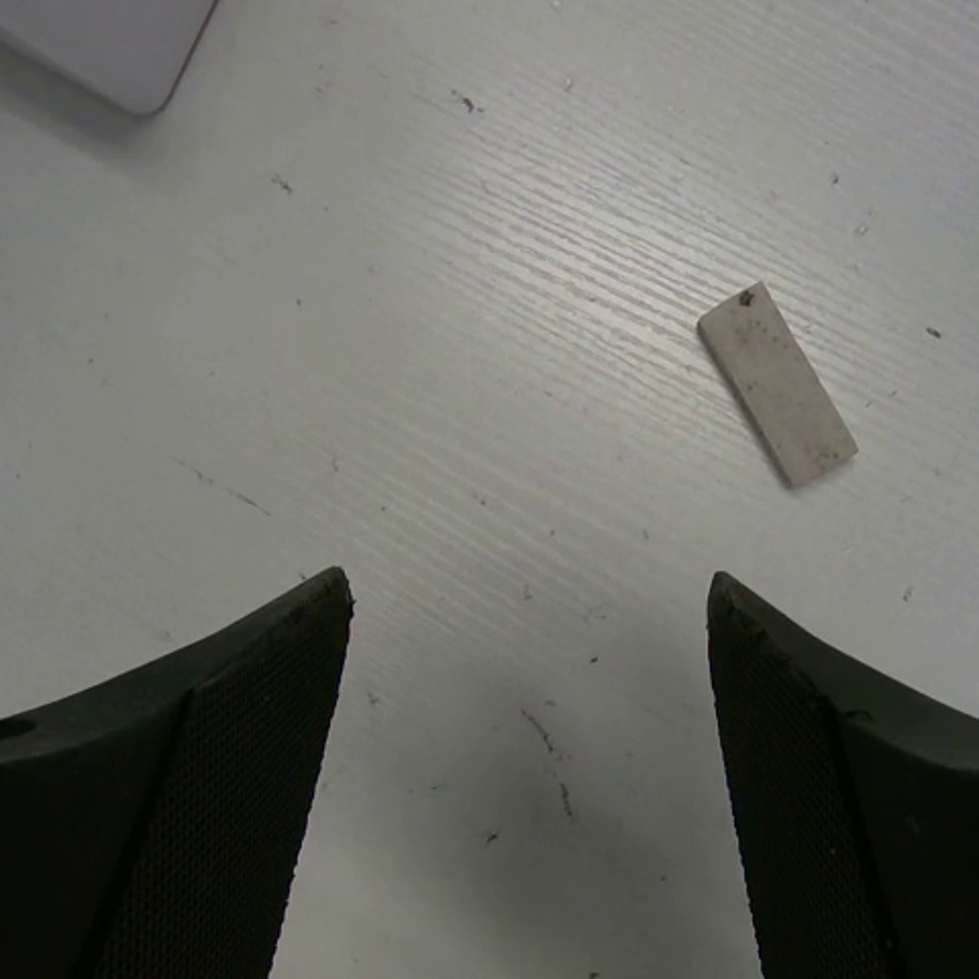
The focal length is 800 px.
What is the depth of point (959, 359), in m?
0.222
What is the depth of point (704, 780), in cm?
23.3
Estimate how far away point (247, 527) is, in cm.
24.9
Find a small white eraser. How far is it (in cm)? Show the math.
Position in the image: (747, 335)
Edge pixels: (726, 300), (826, 471)
Size in the image = √((826 - 726)² + (471 - 300)²) = 198 px
Physical size ≈ 5.4 cm
Depth = focal length × physical size / size in the image = 800 × 5.4 / 198 = 21.8 cm
